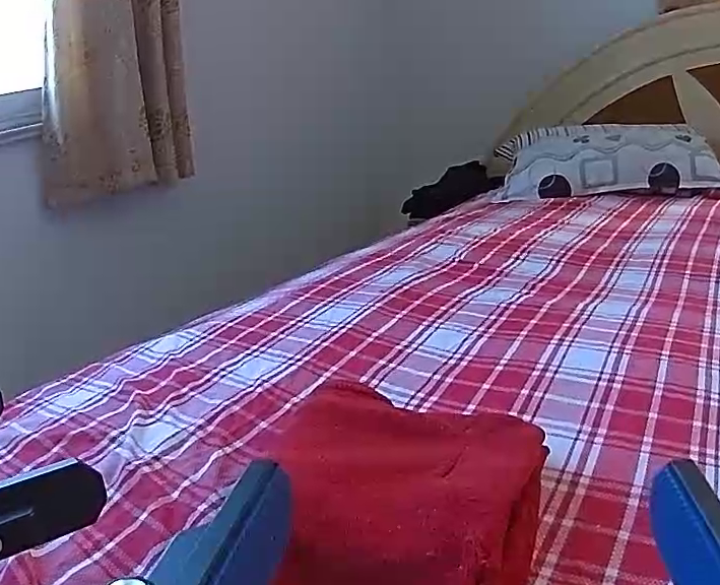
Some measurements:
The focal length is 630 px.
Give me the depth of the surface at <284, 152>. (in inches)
76 in
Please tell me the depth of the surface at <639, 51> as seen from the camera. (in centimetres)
164 cm
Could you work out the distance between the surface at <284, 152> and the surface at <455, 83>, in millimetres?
667 mm
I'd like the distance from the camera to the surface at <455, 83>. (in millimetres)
2110 mm
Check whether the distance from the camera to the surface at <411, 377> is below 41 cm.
no
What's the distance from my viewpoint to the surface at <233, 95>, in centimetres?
175 cm
